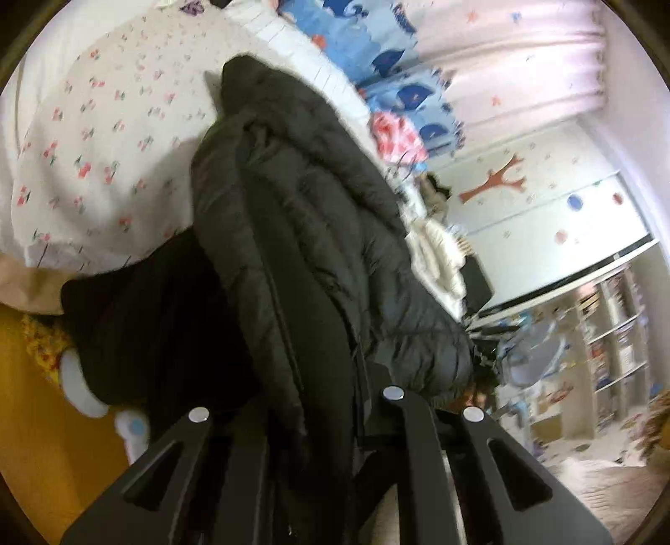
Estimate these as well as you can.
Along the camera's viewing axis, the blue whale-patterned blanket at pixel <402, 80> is 99 cm out.
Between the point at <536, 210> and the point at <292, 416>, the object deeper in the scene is the point at <536, 210>.
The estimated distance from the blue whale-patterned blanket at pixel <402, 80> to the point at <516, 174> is 121 cm.
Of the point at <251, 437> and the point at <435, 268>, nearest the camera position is the point at <251, 437>.
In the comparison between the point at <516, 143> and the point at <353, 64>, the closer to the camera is the point at <353, 64>.
